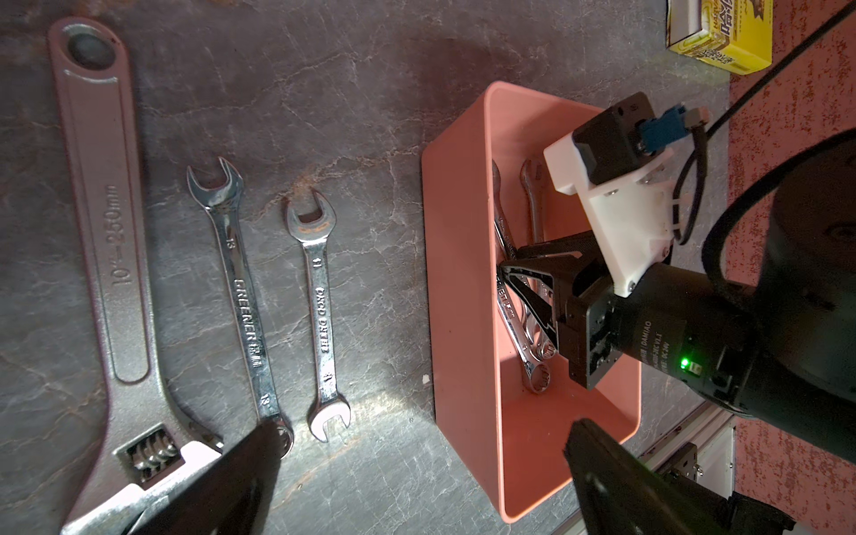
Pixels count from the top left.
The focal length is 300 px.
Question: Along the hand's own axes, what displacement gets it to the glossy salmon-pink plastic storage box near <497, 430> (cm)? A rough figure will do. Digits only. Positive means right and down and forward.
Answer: 4, 6, 5

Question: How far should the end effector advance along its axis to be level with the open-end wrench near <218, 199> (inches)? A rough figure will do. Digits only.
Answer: 4

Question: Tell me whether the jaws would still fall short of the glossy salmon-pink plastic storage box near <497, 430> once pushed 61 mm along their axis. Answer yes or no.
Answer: no

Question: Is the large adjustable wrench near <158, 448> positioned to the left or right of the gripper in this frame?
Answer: left

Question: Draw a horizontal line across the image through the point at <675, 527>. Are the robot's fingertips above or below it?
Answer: above

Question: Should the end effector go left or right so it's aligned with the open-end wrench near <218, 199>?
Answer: left

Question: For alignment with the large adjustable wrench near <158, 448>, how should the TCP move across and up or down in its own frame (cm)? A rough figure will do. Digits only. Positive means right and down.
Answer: -13, 6

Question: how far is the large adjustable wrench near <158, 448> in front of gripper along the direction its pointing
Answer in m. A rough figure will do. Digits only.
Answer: 0.03

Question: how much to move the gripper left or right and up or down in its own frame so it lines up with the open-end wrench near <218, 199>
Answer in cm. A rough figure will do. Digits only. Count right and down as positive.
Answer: -11, -4

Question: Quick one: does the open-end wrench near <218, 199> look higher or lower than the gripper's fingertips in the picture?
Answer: higher

